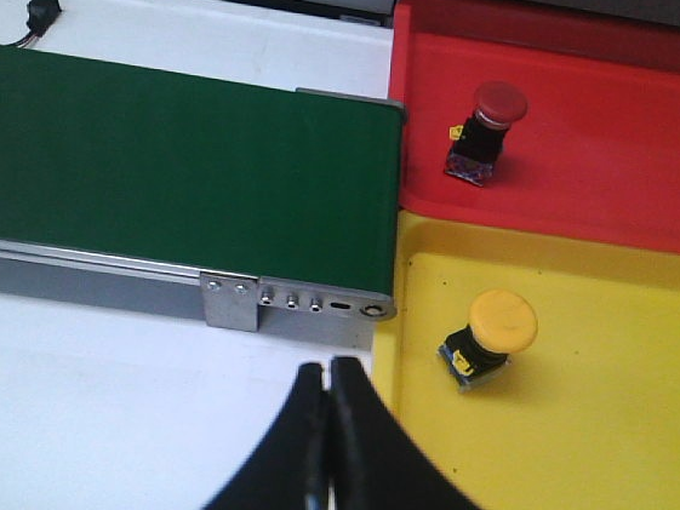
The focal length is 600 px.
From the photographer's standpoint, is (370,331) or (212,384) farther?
(370,331)

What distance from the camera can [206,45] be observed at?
52.5 centimetres

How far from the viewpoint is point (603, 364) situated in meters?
0.407

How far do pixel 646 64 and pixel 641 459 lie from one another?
371mm

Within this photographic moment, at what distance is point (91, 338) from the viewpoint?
37.8 centimetres

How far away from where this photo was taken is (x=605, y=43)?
55.3cm

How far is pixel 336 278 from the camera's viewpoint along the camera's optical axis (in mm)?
341

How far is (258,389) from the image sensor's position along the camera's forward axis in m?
0.375

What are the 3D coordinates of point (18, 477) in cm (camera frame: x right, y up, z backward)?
(-17.8, -12.3, -33.1)

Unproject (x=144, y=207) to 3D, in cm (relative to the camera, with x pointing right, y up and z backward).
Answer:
(-11.5, 2.8, -35.1)

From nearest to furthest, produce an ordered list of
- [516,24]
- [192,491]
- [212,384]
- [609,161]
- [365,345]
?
[192,491], [212,384], [365,345], [609,161], [516,24]

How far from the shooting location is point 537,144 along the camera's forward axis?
505mm

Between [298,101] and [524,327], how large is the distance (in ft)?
0.685

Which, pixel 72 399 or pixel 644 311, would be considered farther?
pixel 644 311

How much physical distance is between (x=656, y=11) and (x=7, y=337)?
0.559 m

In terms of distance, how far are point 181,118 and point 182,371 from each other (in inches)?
6.43

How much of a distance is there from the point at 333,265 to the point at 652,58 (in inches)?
16.06

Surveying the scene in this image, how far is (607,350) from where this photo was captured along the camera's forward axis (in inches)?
16.23

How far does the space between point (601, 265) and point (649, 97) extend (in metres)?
0.212

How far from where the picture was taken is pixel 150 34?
52.5 cm

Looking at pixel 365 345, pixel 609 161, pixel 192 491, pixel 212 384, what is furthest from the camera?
pixel 609 161

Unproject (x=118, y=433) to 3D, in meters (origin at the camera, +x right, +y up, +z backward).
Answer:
(-0.130, -0.104, -0.350)

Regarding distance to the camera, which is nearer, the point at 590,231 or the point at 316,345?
the point at 316,345
